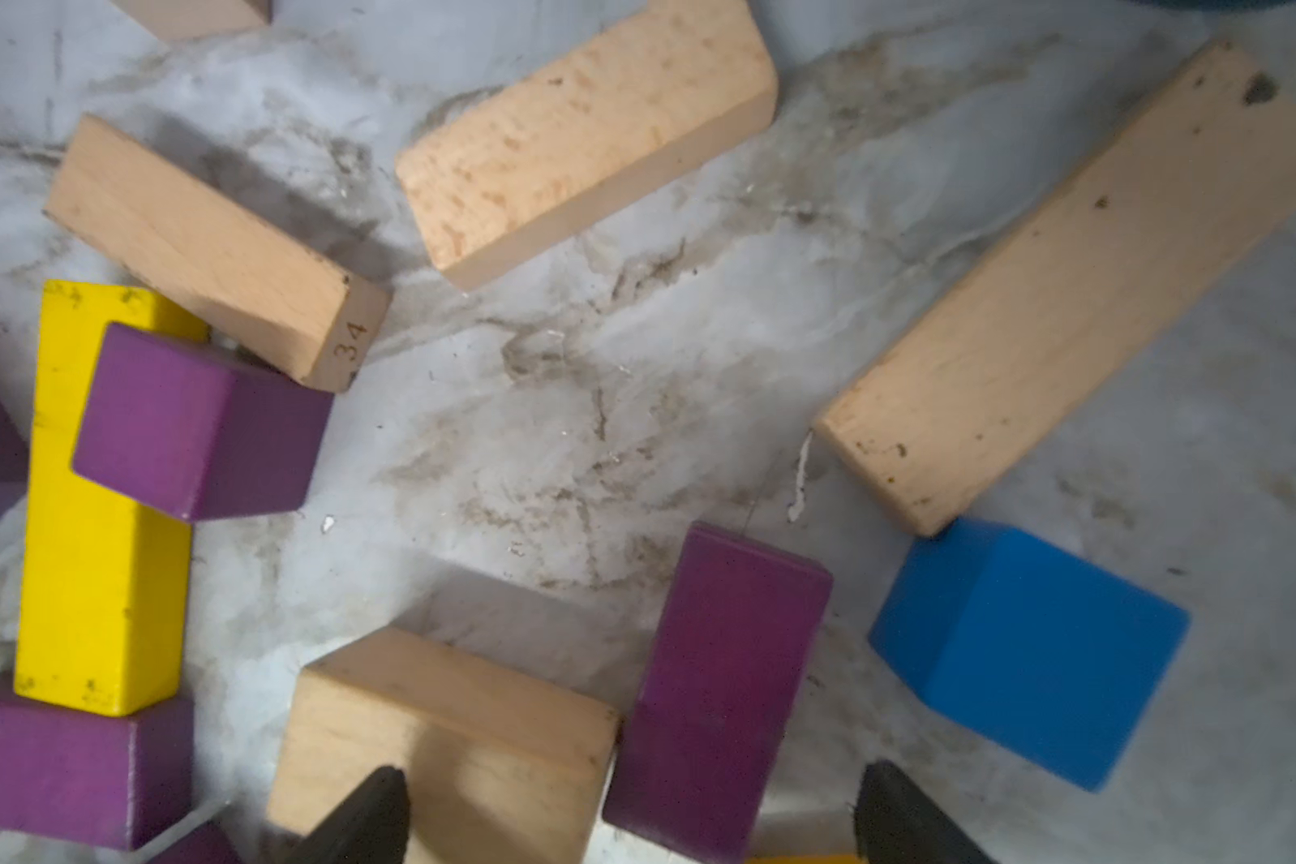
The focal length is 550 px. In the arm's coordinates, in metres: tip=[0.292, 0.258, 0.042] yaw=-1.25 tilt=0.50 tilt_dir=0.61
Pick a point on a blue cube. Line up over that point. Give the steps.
Blue cube: at (1031, 649)
Where the gripper would land: (648, 761)
Offset right in the image: about 0.061 m
Offset up in the image: about 0.027 m
Image right, in the arm's axes = (cos(yaw), sin(yaw)) = (cos(-1.25), sin(-1.25)) = (0.315, -0.949)
Image up, in the arm's axes = (-sin(yaw), cos(yaw)) = (0.949, 0.315)
Move = offset right * image right + offset up * image up = 0.061 * (0.315, -0.949) + 0.027 * (0.949, 0.315) = (0.045, -0.049) m
Target = tip + move = (0.292, 0.258) + (0.045, -0.049) = (0.337, 0.209) m
Length of the move = sqrt(0.045^2 + (-0.049)^2) = 0.067 m
Lined up already (within 0.02 m)? 0.067 >= 0.02, so no
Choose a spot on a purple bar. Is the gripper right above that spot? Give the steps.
Purple bar: at (720, 692)
Where the gripper would land: (648, 761)
Offset right in the image: about 0.014 m
Offset up in the image: about 0.013 m
Image right, in the arm's axes = (cos(yaw), sin(yaw)) = (cos(-1.25), sin(-1.25)) = (0.315, -0.949)
Image up, in the arm's axes = (-sin(yaw), cos(yaw)) = (0.949, 0.315)
Move = offset right * image right + offset up * image up = 0.014 * (0.315, -0.949) + 0.013 * (0.949, 0.315) = (0.017, -0.009) m
Target = tip + move = (0.292, 0.258) + (0.017, -0.009) = (0.309, 0.249) m
Length of the move = sqrt(0.017^2 + (-0.009)^2) = 0.019 m
Lined up (within 0.02 m)? 0.019 < 0.02, so yes
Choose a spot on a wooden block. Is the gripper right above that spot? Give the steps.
Wooden block: at (451, 758)
Where the gripper would land: (648, 761)
Offset right in the image: about -0.033 m
Offset up in the image: about 0.005 m
Image right, in the arm's axes = (cos(yaw), sin(yaw)) = (cos(-1.25), sin(-1.25)) = (0.315, -0.949)
Image up, in the arm's axes = (-sin(yaw), cos(yaw)) = (0.949, 0.315)
Move = offset right * image right + offset up * image up = -0.033 * (0.315, -0.949) + 0.005 * (0.949, 0.315) = (-0.006, 0.033) m
Target = tip + move = (0.292, 0.258) + (-0.006, 0.033) = (0.286, 0.291) m
Length of the move = sqrt((-0.006)^2 + 0.033^2) = 0.034 m
Lined up (within 0.02 m)? 0.034 >= 0.02, so no
